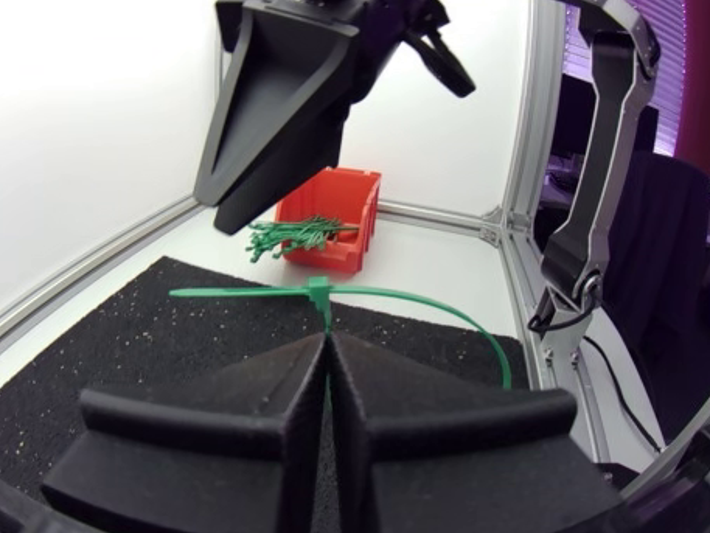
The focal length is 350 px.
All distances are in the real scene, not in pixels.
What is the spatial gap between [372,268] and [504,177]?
1.251ft

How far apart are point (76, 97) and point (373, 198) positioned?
0.54 metres

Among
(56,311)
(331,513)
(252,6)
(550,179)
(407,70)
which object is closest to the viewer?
(252,6)

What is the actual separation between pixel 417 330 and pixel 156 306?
36.1 centimetres

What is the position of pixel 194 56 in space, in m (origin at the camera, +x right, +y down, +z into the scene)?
(-0.355, -0.472, 0.633)

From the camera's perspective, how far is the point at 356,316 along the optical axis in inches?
18.74

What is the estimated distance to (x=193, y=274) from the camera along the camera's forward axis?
0.52 m

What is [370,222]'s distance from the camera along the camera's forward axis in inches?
24.73

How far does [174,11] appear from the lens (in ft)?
1.69

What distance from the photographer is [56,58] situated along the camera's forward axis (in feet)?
1.03

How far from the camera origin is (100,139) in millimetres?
465

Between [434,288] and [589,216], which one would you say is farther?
[434,288]

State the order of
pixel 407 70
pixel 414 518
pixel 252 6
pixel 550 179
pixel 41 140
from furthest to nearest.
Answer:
pixel 550 179, pixel 407 70, pixel 41 140, pixel 252 6, pixel 414 518

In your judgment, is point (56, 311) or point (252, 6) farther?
point (56, 311)

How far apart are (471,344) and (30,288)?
2.164 ft

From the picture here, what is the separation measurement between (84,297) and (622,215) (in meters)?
1.21

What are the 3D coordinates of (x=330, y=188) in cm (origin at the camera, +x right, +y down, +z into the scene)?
(-5.0, -15.7, 70.1)

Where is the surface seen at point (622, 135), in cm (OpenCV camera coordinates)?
(26.5, -12.0, 25.4)

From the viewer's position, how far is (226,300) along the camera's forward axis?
471 millimetres

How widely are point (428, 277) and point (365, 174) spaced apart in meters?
0.24

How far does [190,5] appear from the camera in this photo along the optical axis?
549 mm

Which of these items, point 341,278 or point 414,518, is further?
point 341,278

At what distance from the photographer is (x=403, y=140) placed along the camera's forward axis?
2.438ft
